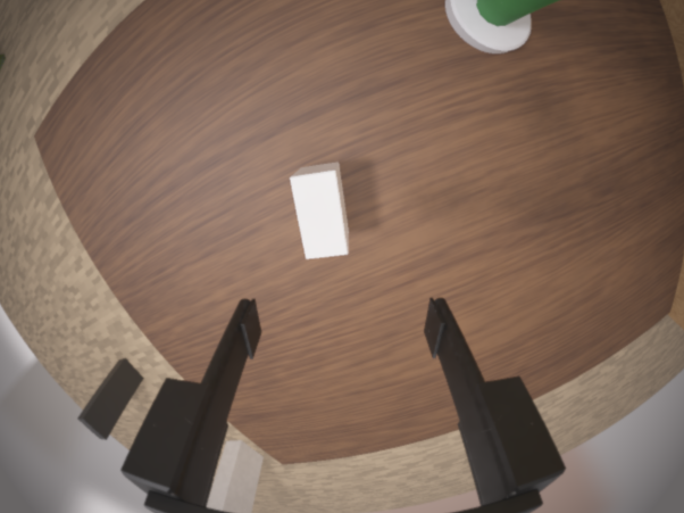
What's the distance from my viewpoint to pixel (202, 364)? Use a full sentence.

From the lens, pixel (202, 364) is about 16.1 in away.

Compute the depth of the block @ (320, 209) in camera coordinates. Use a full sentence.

The block @ (320, 209) appears at a camera distance of 9.4 in.

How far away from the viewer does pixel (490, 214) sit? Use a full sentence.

The range from the camera to pixel (490, 214) is 11.5 in.

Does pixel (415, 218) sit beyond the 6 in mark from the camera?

yes

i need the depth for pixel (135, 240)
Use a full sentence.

The z-distance from the camera to pixel (135, 240) is 12.5 in.

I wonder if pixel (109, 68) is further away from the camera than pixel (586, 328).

no

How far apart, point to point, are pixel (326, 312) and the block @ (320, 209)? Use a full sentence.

Taking depth into account, pixel (326, 312) and the block @ (320, 209) are 6.2 in apart.

